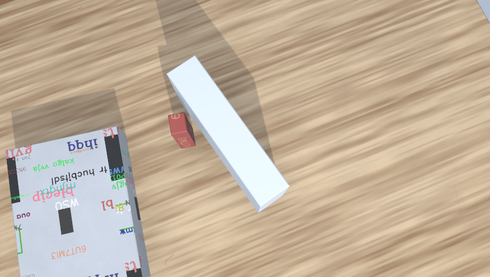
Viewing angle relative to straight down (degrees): 13
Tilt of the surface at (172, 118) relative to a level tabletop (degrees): 2
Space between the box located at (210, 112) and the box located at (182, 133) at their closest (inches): 0.2
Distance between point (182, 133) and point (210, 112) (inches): 1.5
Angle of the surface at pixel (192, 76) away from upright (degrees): 90
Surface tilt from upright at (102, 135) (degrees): 90
